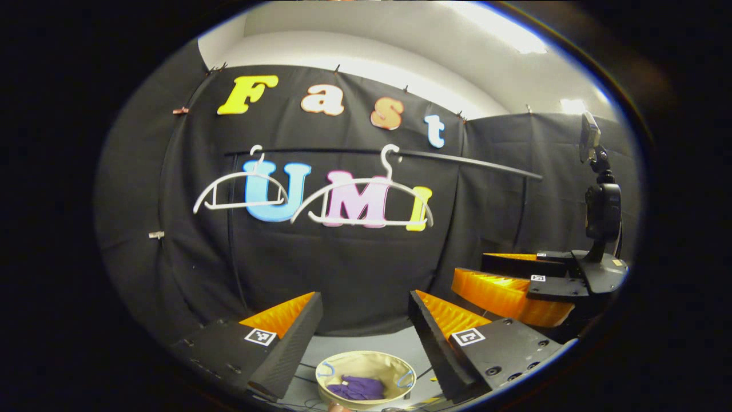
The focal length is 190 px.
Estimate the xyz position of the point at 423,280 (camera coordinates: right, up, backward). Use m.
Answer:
(0.391, -0.548, -1.103)

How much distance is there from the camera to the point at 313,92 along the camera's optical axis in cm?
78.4

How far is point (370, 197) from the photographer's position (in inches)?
36.57

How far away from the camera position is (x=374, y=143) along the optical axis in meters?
0.93

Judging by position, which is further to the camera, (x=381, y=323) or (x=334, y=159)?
(x=381, y=323)

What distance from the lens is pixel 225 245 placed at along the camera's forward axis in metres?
0.72

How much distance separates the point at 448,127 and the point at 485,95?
1600 millimetres

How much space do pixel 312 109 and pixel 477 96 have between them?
2065mm

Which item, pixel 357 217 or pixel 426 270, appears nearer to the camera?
pixel 357 217

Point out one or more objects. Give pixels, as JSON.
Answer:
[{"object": "purple clothes", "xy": [357, 389]}, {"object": "hamper", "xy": [366, 363]}]

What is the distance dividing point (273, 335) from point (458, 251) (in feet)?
3.91

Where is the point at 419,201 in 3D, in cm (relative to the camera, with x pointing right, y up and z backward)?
(30.7, 4.7, -100.8)

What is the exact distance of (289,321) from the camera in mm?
93

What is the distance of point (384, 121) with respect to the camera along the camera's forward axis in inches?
36.60

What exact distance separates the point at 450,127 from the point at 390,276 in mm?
1174

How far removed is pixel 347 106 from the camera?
2.820 ft

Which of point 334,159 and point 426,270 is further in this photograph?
point 426,270

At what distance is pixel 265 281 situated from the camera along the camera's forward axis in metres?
0.80
